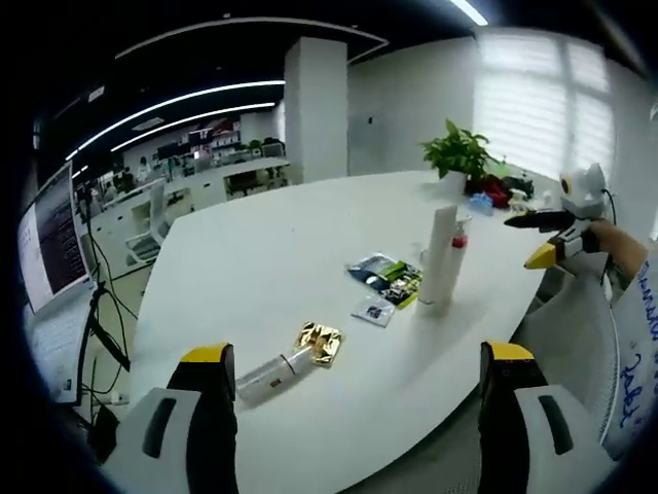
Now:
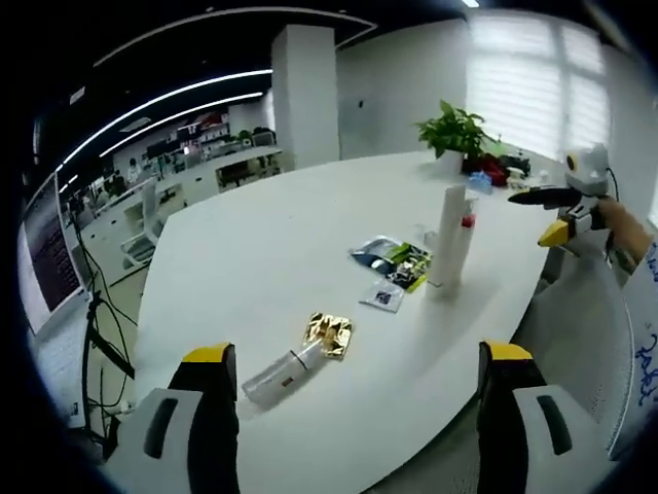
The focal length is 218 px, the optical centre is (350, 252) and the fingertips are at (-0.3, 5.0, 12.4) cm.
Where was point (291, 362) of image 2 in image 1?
[280, 366]
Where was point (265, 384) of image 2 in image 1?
[254, 383]
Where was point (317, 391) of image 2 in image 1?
[305, 394]
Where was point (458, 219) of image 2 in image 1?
[448, 239]
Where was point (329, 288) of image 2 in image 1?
[324, 300]
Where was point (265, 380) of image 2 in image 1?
[254, 380]
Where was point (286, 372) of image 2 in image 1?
[275, 374]
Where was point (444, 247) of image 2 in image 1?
[435, 266]
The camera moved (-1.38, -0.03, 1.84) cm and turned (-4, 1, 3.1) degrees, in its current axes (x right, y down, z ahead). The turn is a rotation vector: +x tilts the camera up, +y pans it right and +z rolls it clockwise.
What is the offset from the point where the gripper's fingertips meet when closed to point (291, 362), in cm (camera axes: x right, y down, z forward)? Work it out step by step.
Same point in image 1: (280, 366)
Lens distortion: too large to triangulate
Depth by eye ≈ 22.9 cm
Right of the camera ≈ -7.0 cm
Down from the camera ≈ 13.1 cm
Offset = (right, down, depth) - fingertips = (-7.0, 13.1, 22.9) - (-0.3, 5.0, 12.4) = (-6.7, 8.1, 10.5) cm
Is that point where the fingertips would close? no
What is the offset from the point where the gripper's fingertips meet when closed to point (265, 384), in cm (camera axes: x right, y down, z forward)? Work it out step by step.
Same point in image 1: (254, 383)
Lens distortion: too large to triangulate
Depth by eye ≈ 20.5 cm
Right of the camera ≈ -9.8 cm
Down from the camera ≈ 15.3 cm
Offset = (right, down, depth) - fingertips = (-9.8, 15.3, 20.5) - (-0.3, 5.0, 12.4) = (-9.5, 10.3, 8.1) cm
Is that point where the fingertips would close? no
